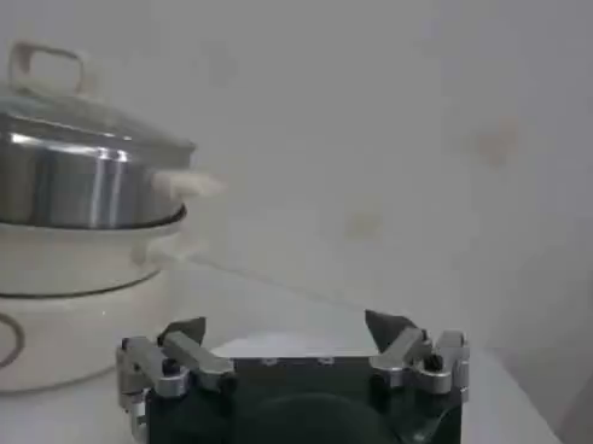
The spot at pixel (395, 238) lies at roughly 0.661 m from the camera.
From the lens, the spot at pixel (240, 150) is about 0.677 m away.
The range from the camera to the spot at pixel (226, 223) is 0.697 m.
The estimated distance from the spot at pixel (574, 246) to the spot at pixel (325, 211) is 0.381 m.
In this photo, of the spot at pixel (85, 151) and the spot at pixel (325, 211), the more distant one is the spot at pixel (325, 211).
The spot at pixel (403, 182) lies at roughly 0.642 m from the camera.
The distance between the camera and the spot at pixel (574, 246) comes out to 0.623 m.
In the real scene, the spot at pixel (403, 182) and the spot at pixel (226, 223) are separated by 0.308 m, point to point.
